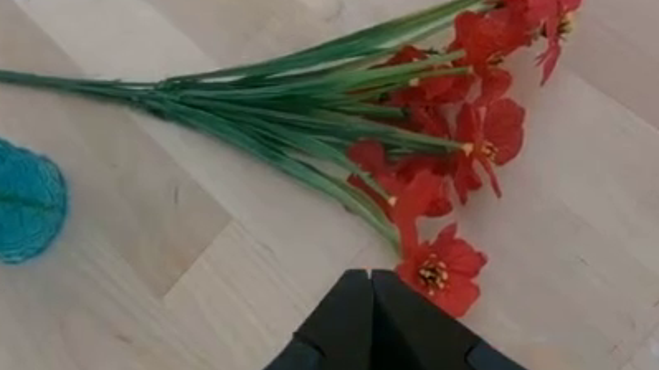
The surface at [606, 349] lies at a distance from the surface at [540, 121] of about 9.0 centimeters.
The range from the camera to the surface at [494, 180] is 17.7 centimeters.
The estimated depth of the surface at [606, 349] from the camera is 19.2 centimeters.
The range from the camera to the surface at [511, 301] is 20.2 centimeters.
From where the picture was taken, the surface at [385, 245] is about 21.5 centimeters away.
distance from the surface at [114, 303] to the surface at [511, 301] is roughly 16.5 centimeters
